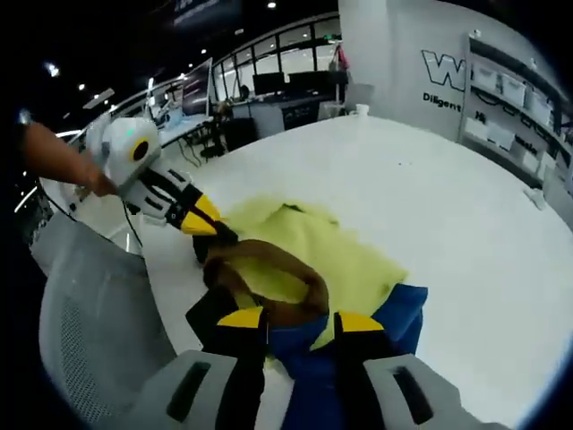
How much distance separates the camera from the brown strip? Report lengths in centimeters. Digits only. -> 18.4
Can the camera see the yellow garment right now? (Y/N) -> Y.
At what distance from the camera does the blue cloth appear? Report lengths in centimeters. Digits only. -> 14.3
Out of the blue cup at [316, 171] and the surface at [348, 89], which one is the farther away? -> Not visible.
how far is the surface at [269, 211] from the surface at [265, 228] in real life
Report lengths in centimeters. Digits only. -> 2.2
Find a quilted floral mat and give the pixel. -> Not visible.
